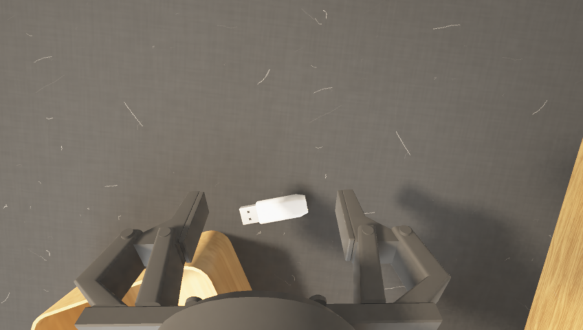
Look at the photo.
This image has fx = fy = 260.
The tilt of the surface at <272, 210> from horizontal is 0 deg.
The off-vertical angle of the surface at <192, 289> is 90 deg.
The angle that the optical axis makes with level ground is 80 deg.
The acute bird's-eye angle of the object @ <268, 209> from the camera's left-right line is 11 deg.
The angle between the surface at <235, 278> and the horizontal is 90 deg.
